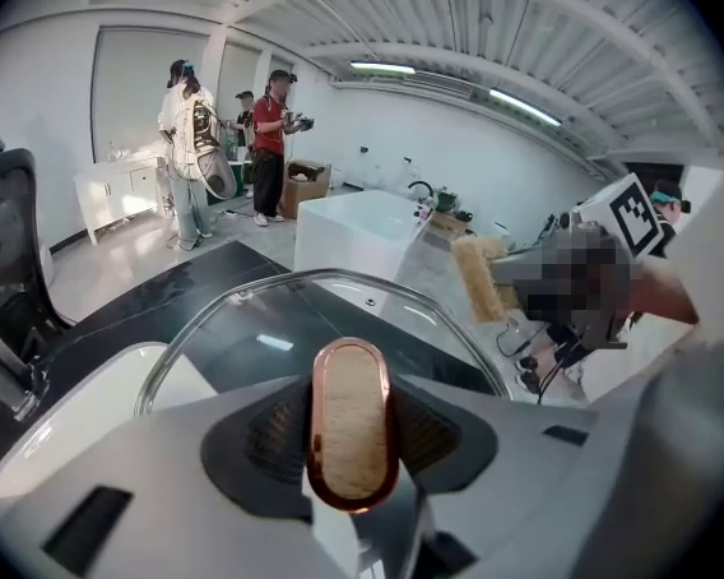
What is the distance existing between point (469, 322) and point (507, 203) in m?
3.373

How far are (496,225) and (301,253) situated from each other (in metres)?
3.972

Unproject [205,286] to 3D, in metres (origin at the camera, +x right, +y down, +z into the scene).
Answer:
(-0.214, -0.002, 0.217)

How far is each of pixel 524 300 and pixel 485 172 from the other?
4489 mm

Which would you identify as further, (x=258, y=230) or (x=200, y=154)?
(x=258, y=230)

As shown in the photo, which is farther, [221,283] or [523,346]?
[523,346]

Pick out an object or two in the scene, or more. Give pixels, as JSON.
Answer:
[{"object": "glass lid", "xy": [325, 320]}]

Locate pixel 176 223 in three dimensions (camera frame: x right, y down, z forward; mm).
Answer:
(-2010, -697, 1488)

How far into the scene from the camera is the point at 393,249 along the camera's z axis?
97.3 centimetres

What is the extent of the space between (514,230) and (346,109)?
4618mm

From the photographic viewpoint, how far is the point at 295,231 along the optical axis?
6.472 feet

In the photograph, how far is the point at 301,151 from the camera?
343.5 centimetres

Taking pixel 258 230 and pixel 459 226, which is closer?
pixel 258 230

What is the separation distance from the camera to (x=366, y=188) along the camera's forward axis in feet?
13.897

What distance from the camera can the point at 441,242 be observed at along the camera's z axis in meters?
2.912

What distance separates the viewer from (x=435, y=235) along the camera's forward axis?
3.101 metres

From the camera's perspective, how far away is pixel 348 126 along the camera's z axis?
11.741 ft

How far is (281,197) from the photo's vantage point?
6.815ft
